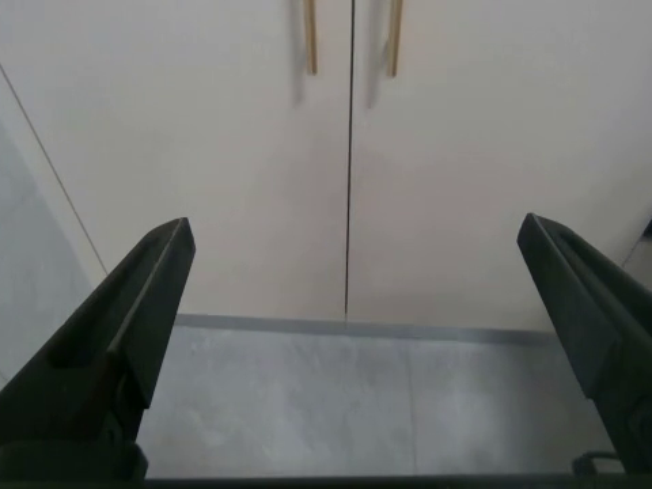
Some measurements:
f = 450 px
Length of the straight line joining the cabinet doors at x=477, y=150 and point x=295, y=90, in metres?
0.236 metres

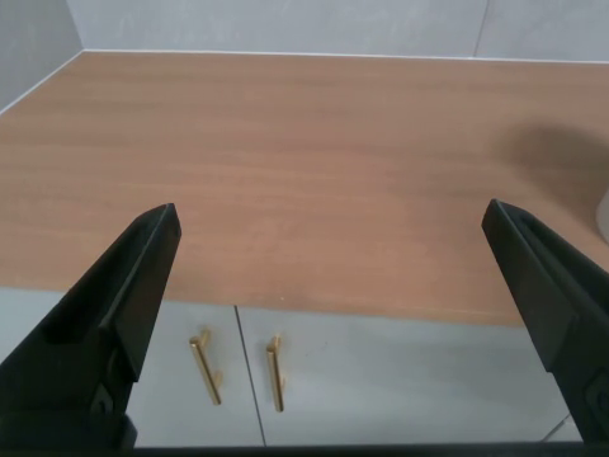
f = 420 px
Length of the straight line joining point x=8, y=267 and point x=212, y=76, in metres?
0.482 metres

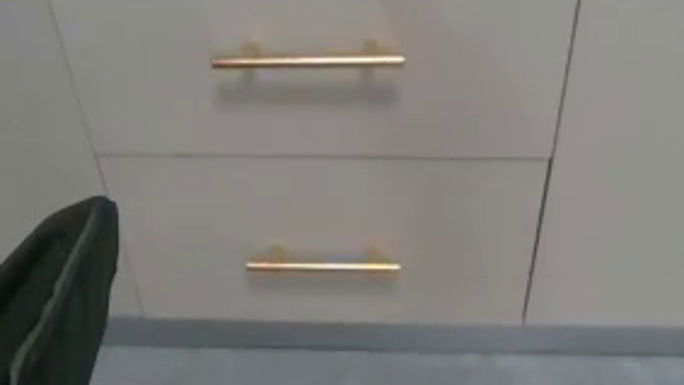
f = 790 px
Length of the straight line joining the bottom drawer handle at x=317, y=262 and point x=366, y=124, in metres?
0.187 metres

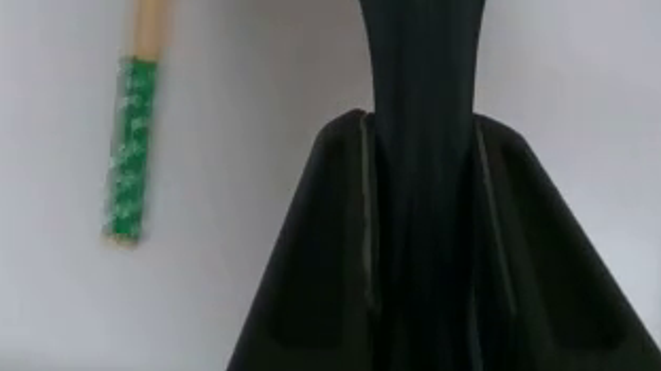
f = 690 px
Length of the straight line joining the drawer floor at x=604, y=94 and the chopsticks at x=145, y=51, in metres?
0.192 metres

